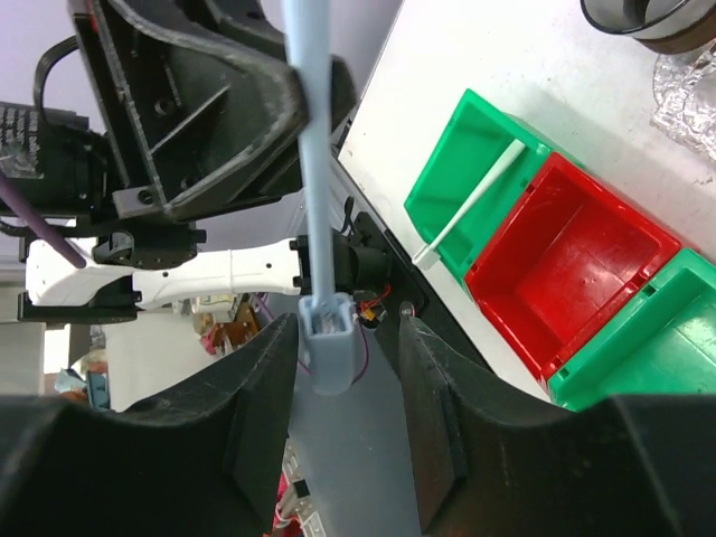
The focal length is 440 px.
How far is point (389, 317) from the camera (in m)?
0.639
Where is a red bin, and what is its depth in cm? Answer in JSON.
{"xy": [573, 251], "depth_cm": 41.3}
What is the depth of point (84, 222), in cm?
25.7
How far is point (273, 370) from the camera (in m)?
0.098
